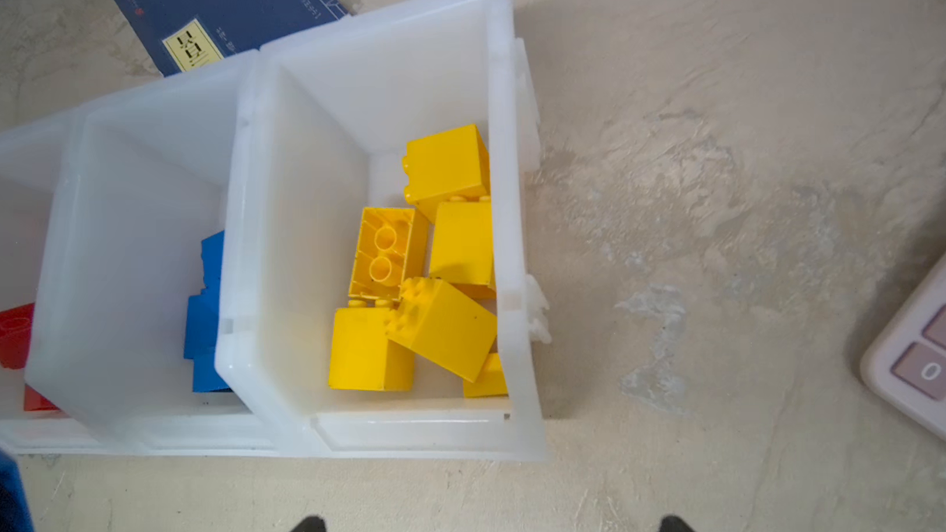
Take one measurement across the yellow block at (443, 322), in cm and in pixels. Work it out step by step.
Real span ≈ 3.2 cm
Edge pixels: (425, 358), (460, 292)
Span in pixels = √((460 − 425)² + (358 − 292)²) = 75 px
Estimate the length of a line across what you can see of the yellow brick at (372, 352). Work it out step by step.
Real span ≈ 3.9 cm
Edge pixels: (370, 390), (375, 307)
Span in pixels = √((375 − 370)² + (390 − 307)²) = 83 px
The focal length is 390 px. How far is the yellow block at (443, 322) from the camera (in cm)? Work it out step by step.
Depth = focal length × real span / span in pixels = 390 × 3.2 / 75 = 16.6 cm
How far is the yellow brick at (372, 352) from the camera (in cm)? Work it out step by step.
Depth = focal length × real span / span in pixels = 390 × 3.9 / 83 = 18.3 cm
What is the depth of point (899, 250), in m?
0.171
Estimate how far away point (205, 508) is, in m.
0.251
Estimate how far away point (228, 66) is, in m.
0.188
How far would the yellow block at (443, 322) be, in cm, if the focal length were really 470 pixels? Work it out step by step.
Depth = focal length × real span / span in pixels = 470 × 3.2 / 75 = 20.1 cm
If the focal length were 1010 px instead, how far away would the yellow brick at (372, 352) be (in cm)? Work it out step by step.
Depth = focal length × real span / span in pixels = 1010 × 3.9 / 83 = 47.5 cm
